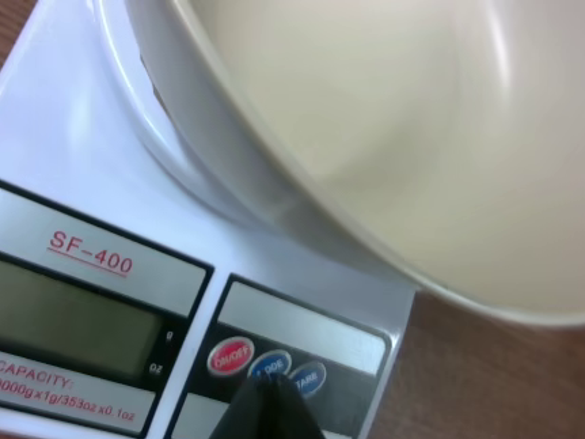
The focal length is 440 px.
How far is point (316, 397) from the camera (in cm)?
15.1
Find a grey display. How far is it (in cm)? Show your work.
Pixel: (25, 307)
Edge pixels: (46, 351), (68, 284)
Apparent span = √((68 − 46)² + (351 − 284)²) = 71 px
Physical span ≈ 1.9 cm
Distance from the camera = focal length × physical span / apparent span = 440 × 1.9 / 71 = 11.8 cm
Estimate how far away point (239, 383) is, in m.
0.141
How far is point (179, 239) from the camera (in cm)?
13.1
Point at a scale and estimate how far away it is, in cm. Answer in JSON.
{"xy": [101, 294], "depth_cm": 12.3}
